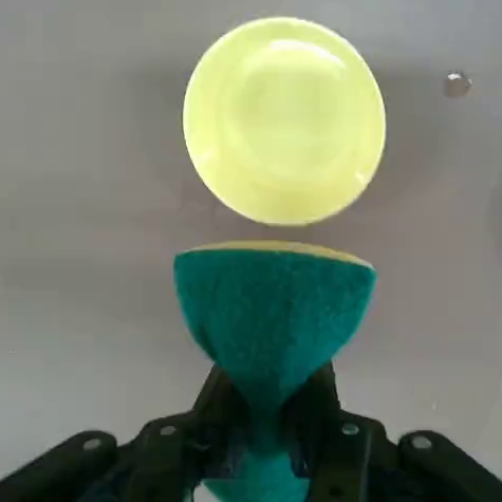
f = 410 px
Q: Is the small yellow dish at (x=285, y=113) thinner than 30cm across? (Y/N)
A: Y.
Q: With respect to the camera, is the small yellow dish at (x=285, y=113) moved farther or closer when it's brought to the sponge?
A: Closer.
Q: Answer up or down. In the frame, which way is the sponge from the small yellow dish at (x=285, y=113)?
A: Down.
